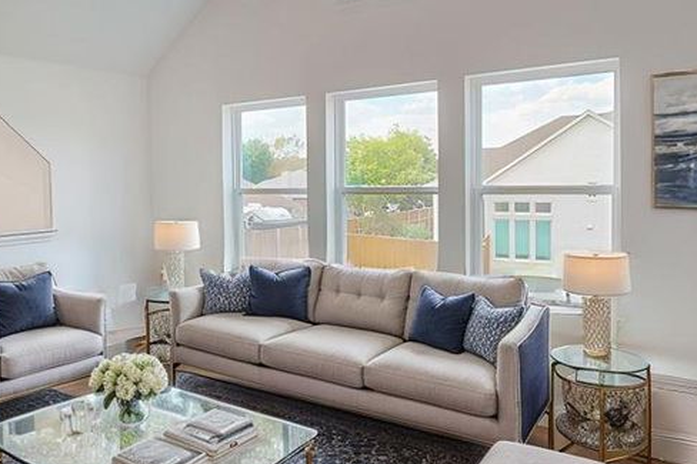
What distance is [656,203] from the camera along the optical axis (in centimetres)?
343

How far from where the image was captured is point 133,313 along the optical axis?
17.6 ft

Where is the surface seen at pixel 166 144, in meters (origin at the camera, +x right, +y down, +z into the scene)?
(-1.71, -0.82, 5.36)

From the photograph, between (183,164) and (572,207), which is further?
(183,164)

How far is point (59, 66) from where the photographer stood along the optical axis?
4.61 m

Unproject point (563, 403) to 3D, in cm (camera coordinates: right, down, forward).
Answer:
(117, 94, 356)

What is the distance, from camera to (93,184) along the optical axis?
4.95m

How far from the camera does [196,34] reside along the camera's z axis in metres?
5.05

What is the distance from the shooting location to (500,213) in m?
4.04

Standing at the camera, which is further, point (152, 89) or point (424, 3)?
point (152, 89)

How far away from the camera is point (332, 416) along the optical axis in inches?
146

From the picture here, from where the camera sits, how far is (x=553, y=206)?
3852 millimetres

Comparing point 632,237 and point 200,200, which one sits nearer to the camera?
point 632,237

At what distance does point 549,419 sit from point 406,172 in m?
1.85

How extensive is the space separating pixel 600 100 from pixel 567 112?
185 millimetres

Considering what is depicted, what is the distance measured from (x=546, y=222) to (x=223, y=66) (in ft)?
9.38

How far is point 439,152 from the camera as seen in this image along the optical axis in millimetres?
4111

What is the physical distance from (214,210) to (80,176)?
118cm

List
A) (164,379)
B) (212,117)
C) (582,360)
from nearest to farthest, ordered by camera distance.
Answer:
(164,379), (582,360), (212,117)

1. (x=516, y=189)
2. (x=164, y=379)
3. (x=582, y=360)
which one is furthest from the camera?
(x=516, y=189)

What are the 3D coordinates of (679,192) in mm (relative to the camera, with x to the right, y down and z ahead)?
(1711, -222, 3360)

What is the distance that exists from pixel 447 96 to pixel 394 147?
550 millimetres

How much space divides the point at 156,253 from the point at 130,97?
1.48 meters
